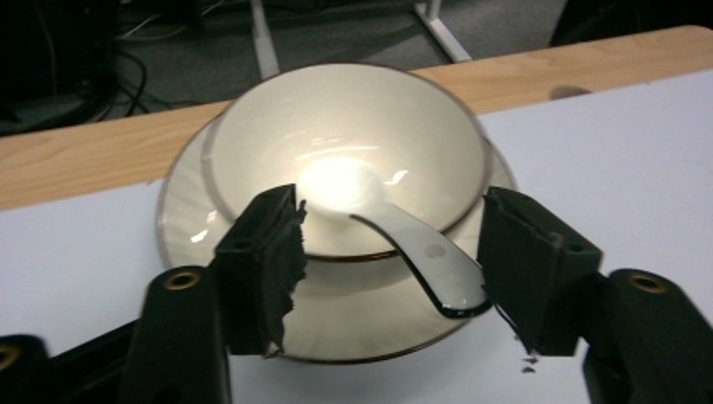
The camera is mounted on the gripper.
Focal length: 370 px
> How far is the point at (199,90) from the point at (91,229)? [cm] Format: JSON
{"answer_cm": 127.5}
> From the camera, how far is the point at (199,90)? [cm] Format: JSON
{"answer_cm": 132.6}
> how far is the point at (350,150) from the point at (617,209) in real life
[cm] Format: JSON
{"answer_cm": 17.0}
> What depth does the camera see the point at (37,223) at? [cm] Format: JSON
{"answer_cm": 20.4}
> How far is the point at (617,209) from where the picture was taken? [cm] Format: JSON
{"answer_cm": 22.4}
